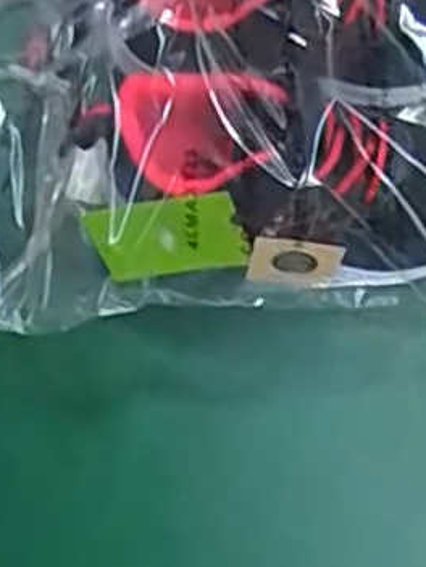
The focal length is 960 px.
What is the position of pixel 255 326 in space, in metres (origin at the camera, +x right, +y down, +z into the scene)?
(0.022, 0.022, 0.499)

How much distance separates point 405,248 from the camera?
1.568 feet

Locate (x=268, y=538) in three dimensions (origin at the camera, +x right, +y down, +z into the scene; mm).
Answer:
(29, 133, 491)

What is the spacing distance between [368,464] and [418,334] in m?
0.076

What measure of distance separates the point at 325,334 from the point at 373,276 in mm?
40

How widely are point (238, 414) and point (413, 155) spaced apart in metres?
0.157

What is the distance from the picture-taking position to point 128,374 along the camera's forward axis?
1.650 ft

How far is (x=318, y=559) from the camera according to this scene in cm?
48.5

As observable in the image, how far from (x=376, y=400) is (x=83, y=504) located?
0.163 m

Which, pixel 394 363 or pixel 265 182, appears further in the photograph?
pixel 394 363

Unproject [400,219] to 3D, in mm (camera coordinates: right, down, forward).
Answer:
(91, -31, 467)

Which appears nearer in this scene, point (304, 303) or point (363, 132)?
point (363, 132)

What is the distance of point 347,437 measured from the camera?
487 millimetres

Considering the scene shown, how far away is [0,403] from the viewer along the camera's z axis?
50.5 cm

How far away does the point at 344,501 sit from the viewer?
0.485 metres

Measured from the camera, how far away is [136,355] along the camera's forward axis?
1.648 ft

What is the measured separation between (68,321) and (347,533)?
0.178 meters

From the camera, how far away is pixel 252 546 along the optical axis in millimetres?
491

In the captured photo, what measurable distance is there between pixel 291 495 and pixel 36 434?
0.137 m

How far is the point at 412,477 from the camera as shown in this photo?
48.0 centimetres
